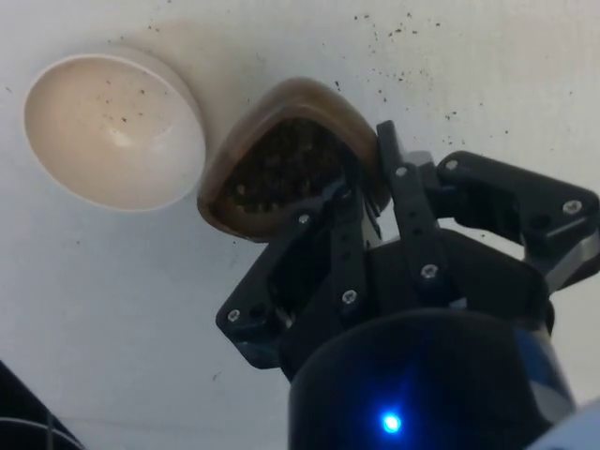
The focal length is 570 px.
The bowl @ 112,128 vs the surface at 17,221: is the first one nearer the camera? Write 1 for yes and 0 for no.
1
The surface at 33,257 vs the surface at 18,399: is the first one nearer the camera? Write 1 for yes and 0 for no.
1
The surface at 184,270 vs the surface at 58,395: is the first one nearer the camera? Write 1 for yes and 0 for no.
1
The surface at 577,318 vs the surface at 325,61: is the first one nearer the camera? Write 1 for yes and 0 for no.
0
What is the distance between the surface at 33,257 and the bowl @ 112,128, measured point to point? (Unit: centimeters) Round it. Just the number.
18
